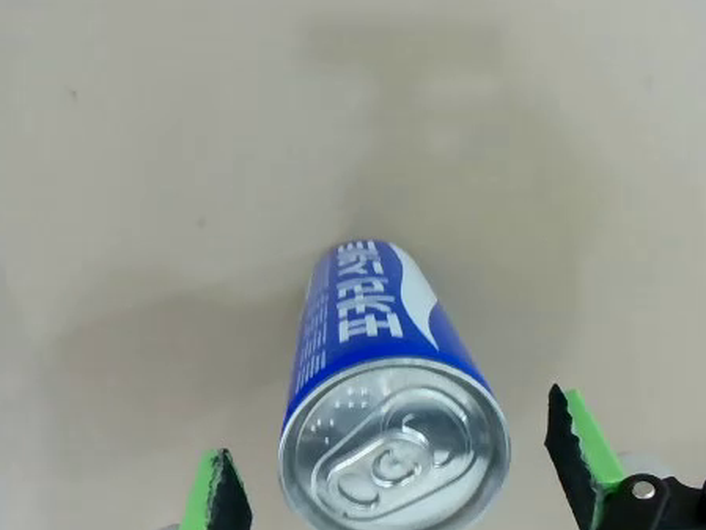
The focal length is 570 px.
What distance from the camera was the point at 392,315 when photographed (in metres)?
0.142

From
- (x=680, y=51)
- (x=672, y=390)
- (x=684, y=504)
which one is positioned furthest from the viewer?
(x=672, y=390)

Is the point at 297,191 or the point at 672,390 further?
the point at 672,390

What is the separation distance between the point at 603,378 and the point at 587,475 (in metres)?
0.179

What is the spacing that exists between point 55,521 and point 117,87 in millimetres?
238

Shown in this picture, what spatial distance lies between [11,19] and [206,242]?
0.139 meters

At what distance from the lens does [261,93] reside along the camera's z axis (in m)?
0.220

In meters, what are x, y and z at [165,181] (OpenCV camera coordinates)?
(-0.078, -0.035, 0.227)

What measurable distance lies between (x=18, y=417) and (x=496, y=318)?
0.245m

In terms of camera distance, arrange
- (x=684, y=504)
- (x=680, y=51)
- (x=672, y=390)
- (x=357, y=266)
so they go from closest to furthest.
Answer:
(x=684, y=504), (x=357, y=266), (x=680, y=51), (x=672, y=390)

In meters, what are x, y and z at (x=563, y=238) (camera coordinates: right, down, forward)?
(0.093, -0.012, 0.239)

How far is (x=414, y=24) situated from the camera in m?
0.215

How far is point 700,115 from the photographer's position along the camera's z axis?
225 mm

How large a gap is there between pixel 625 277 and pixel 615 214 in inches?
1.21

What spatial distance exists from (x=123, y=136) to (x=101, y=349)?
9.9 cm

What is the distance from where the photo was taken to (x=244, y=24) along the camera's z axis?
0.698 ft

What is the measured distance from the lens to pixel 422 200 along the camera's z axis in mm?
233

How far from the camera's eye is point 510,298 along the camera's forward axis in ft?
0.802

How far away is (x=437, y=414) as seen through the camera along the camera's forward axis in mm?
116

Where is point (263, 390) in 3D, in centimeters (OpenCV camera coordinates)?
(-4.1, 5.7, 25.2)

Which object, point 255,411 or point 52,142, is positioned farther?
point 255,411

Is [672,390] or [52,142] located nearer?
[52,142]

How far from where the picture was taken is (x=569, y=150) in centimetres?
22.9
